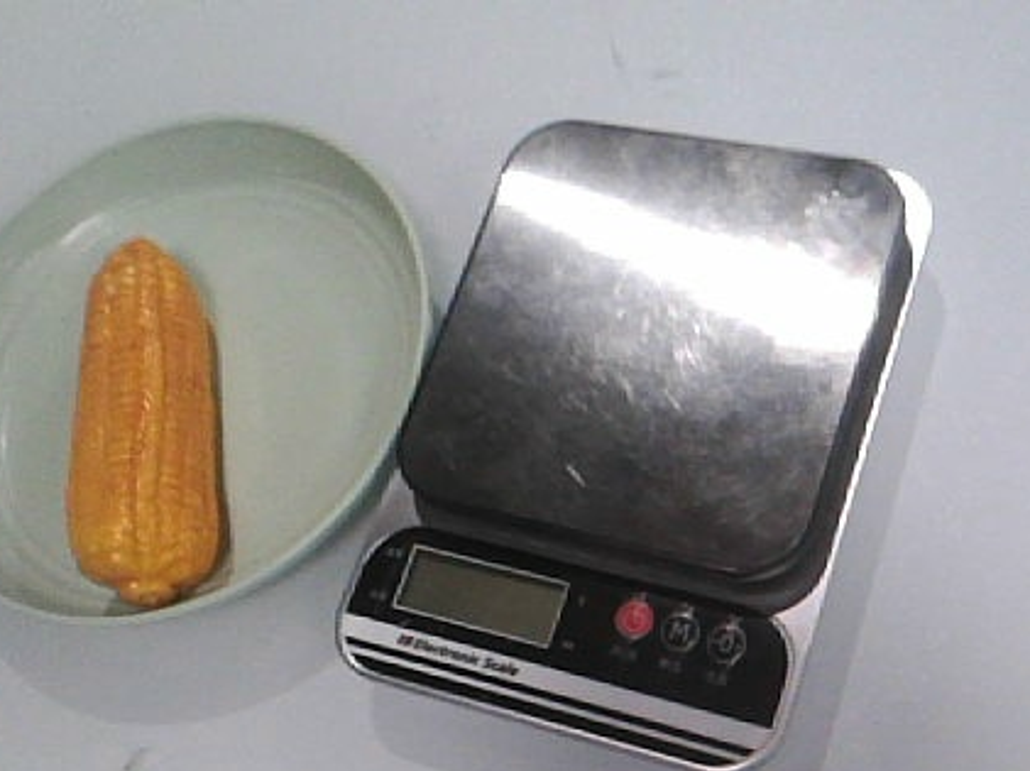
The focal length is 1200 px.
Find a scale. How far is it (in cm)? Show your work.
Pixel: (632, 441)
Edges: (546, 726), (715, 143)
Span in the image = sqrt((715 - 546)^2 + (726 - 143)^2) = 607 px
Real span ≈ 19.5 cm
Distance from the camera = focal length * real span / span in the image = 1200 * 19.5 / 607 = 38.6 cm
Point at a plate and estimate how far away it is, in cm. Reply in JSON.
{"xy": [294, 243], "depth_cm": 45.7}
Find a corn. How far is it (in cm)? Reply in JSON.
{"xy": [143, 495], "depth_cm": 38.5}
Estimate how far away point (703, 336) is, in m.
0.370
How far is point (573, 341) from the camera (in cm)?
37.9
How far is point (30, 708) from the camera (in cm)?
41.7
